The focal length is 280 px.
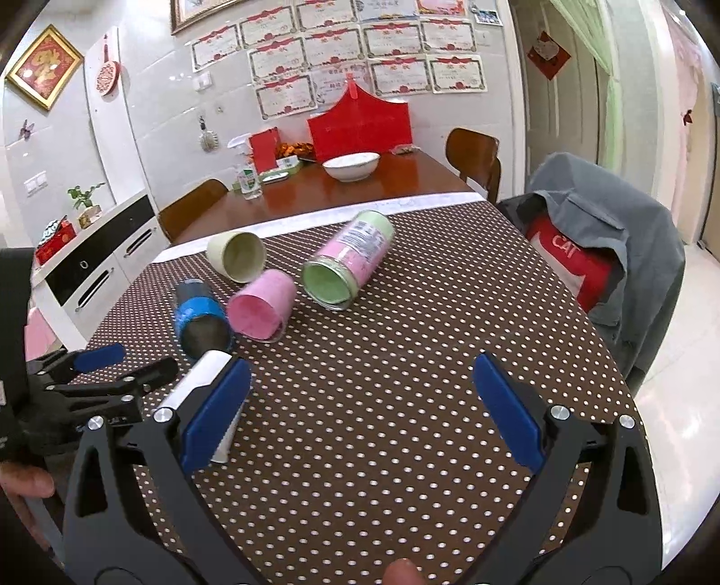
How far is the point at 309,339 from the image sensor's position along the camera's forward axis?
297mm

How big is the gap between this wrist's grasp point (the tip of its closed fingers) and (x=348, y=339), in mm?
162

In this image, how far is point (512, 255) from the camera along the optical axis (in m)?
0.350

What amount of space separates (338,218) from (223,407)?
49.8 cm

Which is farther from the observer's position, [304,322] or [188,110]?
[188,110]

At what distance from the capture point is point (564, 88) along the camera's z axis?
1255 millimetres

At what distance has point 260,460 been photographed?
0.186 m

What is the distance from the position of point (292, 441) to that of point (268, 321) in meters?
0.143

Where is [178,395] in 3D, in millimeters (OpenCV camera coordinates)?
(-153, 98, 180)

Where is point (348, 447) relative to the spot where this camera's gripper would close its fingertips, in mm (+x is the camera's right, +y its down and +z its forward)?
(-12, 99, 63)

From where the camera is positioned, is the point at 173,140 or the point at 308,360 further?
the point at 173,140

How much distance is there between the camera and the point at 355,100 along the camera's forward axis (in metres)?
0.930

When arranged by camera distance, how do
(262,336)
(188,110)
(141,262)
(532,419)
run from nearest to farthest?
(532,419) < (262,336) < (188,110) < (141,262)

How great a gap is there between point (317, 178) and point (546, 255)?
2.383ft

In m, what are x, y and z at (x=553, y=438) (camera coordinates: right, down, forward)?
(0.054, 0.045, 0.054)

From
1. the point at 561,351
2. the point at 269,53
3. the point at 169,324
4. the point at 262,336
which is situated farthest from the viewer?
the point at 269,53

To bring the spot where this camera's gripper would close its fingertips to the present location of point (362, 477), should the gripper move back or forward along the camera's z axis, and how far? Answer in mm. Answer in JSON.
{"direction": "forward", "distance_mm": 38}

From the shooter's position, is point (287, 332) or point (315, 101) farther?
point (315, 101)

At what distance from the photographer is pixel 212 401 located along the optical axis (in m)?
0.077

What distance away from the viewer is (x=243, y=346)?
304 millimetres

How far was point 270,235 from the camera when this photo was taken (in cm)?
54.8

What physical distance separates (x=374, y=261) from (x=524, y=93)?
7.907ft

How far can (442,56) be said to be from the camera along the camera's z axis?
0.960 m

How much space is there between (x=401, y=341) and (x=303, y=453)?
0.144 metres

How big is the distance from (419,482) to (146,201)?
1.836 meters

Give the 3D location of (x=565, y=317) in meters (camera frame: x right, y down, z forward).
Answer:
(0.225, 0.043, 0.244)

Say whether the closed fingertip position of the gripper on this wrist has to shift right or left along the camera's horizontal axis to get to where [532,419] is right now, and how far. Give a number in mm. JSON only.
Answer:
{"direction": "right", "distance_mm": 49}
